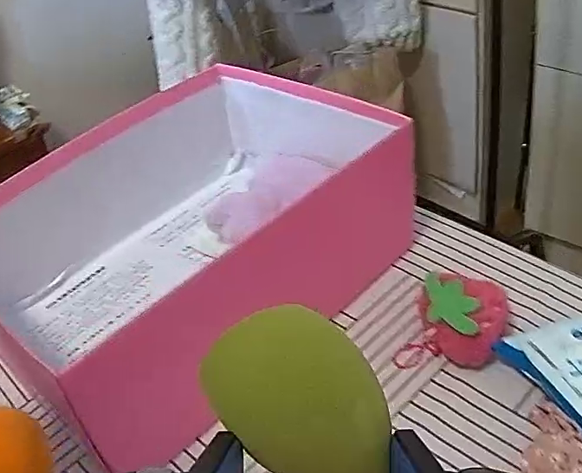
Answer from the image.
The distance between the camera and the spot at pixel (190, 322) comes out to 1.1 feet.
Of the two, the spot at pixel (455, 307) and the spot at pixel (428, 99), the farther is the spot at pixel (428, 99).
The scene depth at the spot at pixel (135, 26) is 5.1 feet.
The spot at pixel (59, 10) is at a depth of 4.6 feet.
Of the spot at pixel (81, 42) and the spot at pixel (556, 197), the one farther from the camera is the spot at pixel (81, 42).
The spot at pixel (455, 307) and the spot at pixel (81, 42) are 4.5 feet apart.
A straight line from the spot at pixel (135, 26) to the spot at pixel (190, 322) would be 4.6 feet long.
